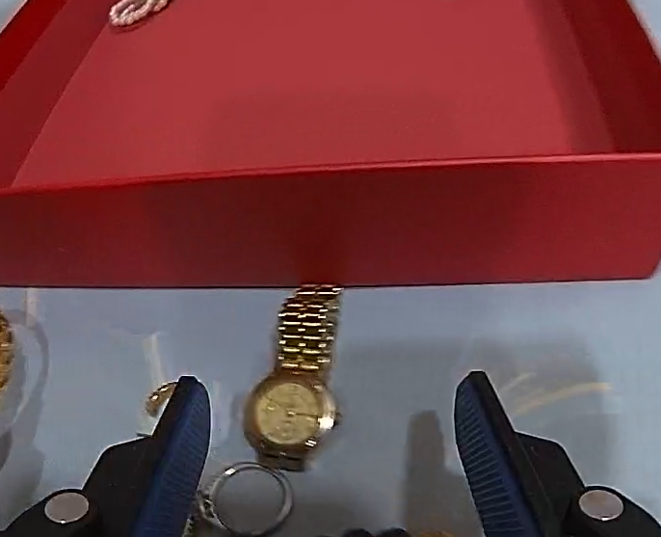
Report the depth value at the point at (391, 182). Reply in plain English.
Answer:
Close to 5.2 inches.
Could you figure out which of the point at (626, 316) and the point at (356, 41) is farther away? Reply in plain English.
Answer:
The point at (356, 41), it's more distant.
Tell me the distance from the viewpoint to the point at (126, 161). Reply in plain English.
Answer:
It's roughly 8.7 inches from the lens.
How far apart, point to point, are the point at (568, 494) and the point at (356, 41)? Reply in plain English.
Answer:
Roughly 8.2 inches.
